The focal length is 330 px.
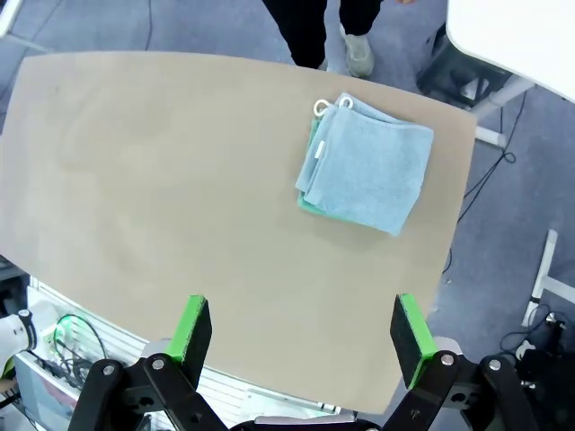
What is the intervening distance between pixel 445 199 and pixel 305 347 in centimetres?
36.4

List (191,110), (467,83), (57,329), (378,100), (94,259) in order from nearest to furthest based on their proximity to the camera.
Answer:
(378,100) → (191,110) → (94,259) → (57,329) → (467,83)

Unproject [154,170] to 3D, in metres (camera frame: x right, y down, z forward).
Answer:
(-0.264, -0.105, 0.596)

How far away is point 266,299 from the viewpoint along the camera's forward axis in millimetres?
578

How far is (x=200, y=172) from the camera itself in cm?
58.1

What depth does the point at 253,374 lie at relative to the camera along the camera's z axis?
23.42 inches

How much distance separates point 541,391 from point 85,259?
72.05 inches

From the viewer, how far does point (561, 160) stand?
1228 millimetres

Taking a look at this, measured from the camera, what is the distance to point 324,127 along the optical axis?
51.7 centimetres

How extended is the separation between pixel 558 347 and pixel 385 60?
1.69m

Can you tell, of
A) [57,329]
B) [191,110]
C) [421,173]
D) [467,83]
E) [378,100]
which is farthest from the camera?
[467,83]

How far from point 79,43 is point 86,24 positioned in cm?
14.5

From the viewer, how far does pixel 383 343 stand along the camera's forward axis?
0.55m

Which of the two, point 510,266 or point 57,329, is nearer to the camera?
point 57,329

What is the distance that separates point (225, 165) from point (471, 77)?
4.231ft

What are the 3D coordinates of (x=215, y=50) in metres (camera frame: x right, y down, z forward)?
(-0.372, -0.871, 1.454)

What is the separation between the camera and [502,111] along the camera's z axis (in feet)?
4.16

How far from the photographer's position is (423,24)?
1.29 metres

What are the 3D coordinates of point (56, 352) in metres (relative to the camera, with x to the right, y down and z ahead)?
(-0.738, 0.408, 0.787)

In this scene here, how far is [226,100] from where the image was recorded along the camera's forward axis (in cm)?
56.4

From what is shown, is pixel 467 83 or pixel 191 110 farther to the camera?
pixel 467 83

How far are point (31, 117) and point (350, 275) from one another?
2.923 ft
